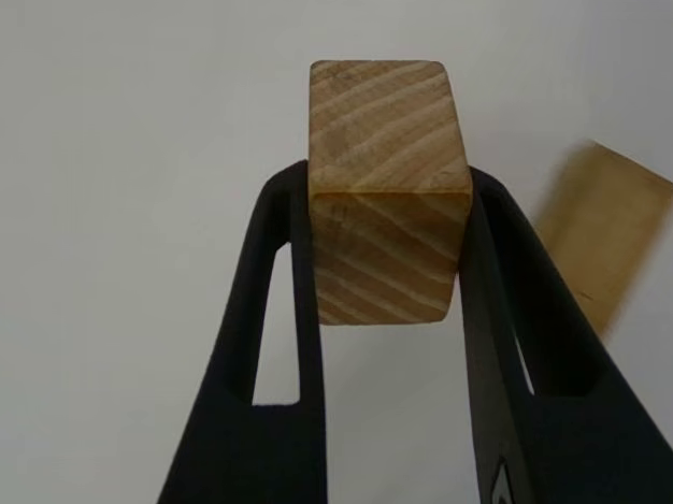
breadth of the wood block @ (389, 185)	24 millimeters.
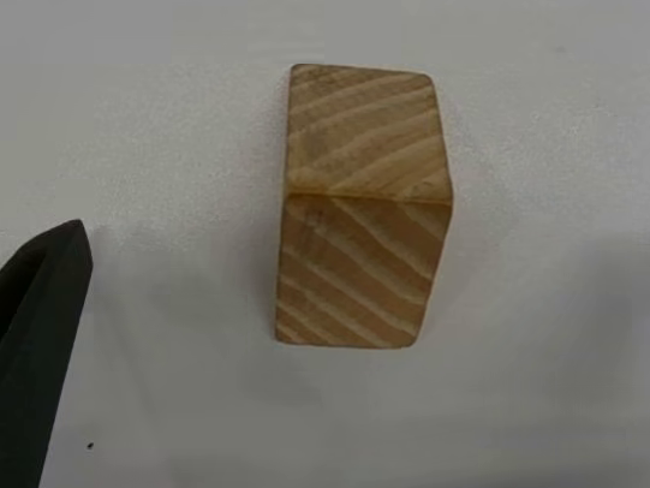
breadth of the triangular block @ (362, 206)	25 millimeters.
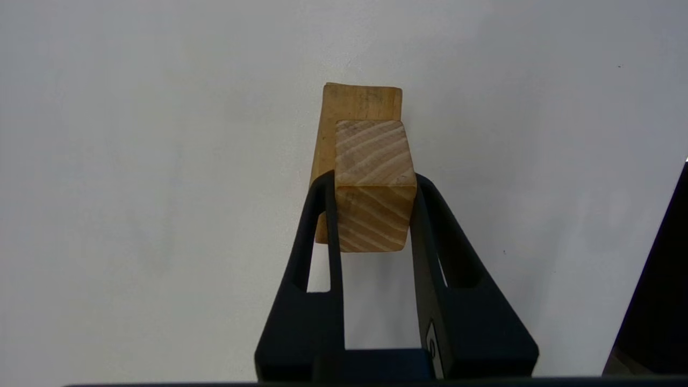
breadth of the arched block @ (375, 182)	24 millimeters.
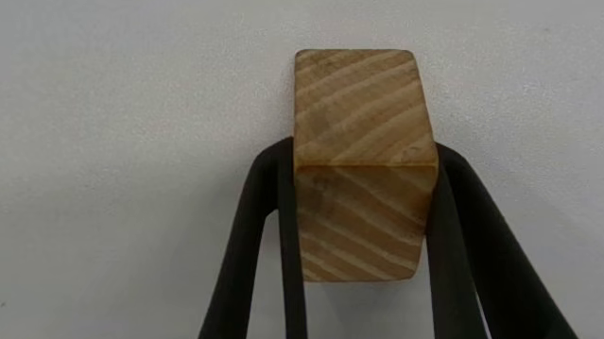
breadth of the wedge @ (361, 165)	24 millimeters.
